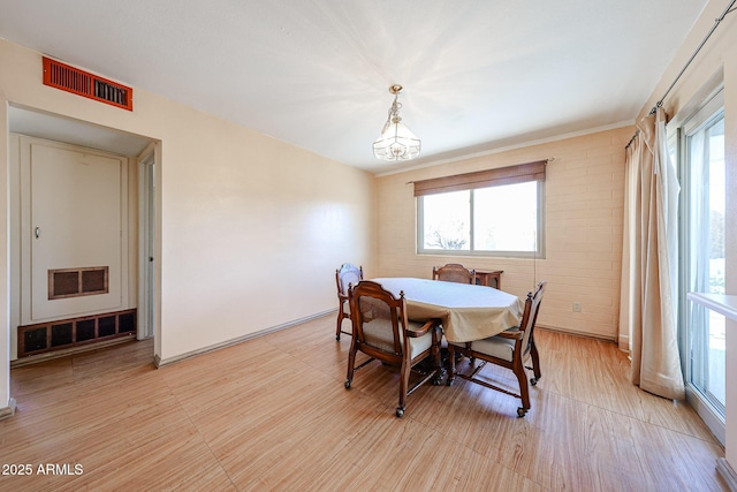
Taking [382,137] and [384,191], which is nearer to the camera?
[382,137]

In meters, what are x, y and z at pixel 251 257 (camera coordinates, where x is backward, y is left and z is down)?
(-3.14, 1.42, 0.14)

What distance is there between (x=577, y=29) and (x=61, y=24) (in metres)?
3.21

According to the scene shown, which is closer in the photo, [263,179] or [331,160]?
[263,179]

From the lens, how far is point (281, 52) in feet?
5.99

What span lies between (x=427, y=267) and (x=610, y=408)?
2804 millimetres

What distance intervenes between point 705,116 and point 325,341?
11.9 ft

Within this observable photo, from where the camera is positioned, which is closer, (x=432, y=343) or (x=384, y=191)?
(x=432, y=343)

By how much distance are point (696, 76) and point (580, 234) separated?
186cm

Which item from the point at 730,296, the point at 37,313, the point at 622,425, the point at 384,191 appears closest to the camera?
the point at 730,296

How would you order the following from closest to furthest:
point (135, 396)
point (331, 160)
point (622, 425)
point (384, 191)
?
point (622, 425) → point (135, 396) → point (331, 160) → point (384, 191)

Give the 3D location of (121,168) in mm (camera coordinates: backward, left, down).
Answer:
(-3178, 3041, -950)

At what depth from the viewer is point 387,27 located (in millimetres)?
1604

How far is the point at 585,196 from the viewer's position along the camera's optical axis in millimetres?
3096

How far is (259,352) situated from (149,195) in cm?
243

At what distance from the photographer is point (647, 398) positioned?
191 cm

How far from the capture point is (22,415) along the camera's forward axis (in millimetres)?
1742

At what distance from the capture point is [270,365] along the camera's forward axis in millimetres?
2471

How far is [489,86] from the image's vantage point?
7.31ft

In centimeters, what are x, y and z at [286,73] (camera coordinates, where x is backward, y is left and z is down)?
(-205, 66, -138)

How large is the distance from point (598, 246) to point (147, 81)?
190 inches

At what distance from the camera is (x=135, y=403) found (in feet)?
6.22

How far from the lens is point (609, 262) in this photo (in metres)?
2.97
